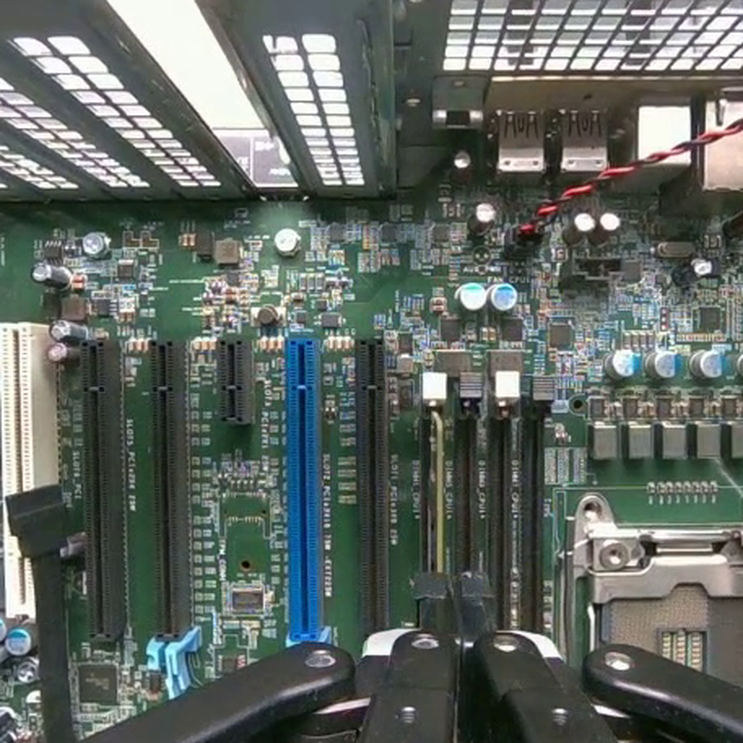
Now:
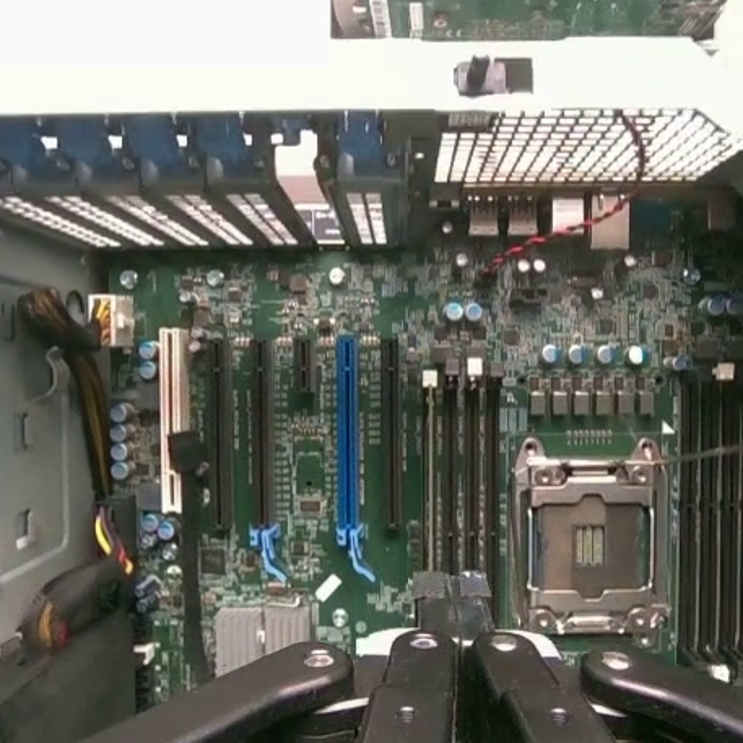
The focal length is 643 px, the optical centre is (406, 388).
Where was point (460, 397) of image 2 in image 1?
[482, 431]
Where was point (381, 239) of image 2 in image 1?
[354, 177]
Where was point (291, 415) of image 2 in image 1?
[217, 459]
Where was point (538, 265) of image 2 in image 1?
[608, 222]
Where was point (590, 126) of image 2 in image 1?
out of view
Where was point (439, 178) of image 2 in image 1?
[451, 65]
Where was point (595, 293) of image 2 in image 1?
[699, 266]
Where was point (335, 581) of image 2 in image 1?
hidden
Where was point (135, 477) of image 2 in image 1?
out of view
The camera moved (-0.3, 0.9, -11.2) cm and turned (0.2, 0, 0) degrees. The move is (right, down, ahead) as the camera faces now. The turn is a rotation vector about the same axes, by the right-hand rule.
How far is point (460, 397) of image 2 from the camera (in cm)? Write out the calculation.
In image 1: (482, 431)
Lens distortion: small
With the camera's turn undone = (482, 431) rotated by (-0.2, 0, 0) degrees = (482, 433)
Parallax in y = 433 - 397 = 36 px
Pixels from centre = 433 - 388 = 45 px
Depth = (focal length * move down - pixels from centre * move ahead) / parallax = (643 * 0.9 - 45 * (-11.2)) / 36 = (578.7 - (-504)) / 36 = 1082.7 / 36 = 30.1 cm
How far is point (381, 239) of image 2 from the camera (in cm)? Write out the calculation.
In image 1: (354, 177)
Lens distortion: small
With the camera's turn undone = (354, 177) rotated by (-0.2, 0, 0) degrees = (354, 179)
Parallax in y = 179 - 239 = -60 px
Pixels from centre = 179 - 388 = -209 px
Depth = (focal length * move down - pixels from centre * move ahead) / parallax = (643 * 0.9 - (-209) * (-11.2)) / (-60) = (578.7 - 2340.8) / (-60) = -1762.1 / (-60) = 29.4 cm
